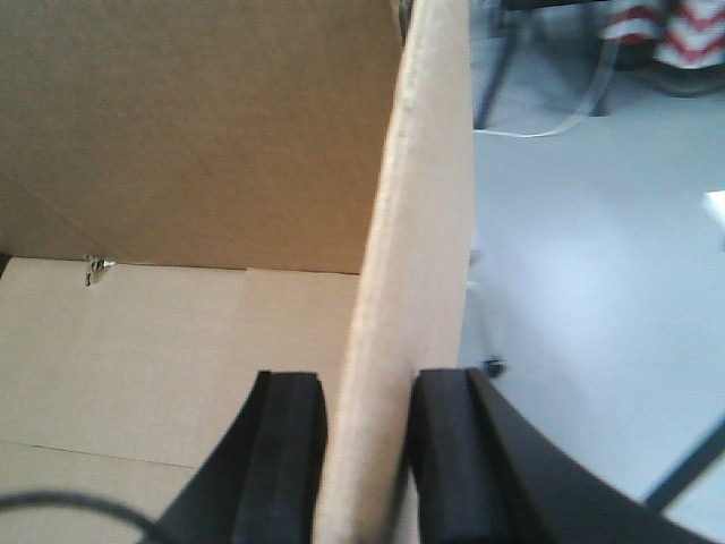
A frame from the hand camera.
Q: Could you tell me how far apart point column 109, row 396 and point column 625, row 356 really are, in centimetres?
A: They're about 99.7 cm apart.
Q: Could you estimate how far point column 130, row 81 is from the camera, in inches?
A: Close to 8.6 in.
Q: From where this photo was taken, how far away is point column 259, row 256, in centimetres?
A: Depth: 33.7 cm.
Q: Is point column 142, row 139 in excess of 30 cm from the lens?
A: no
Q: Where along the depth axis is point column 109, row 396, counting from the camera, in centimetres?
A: Maybe 33.9 cm.
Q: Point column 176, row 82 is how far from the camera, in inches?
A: Somewhere near 8.6 in.
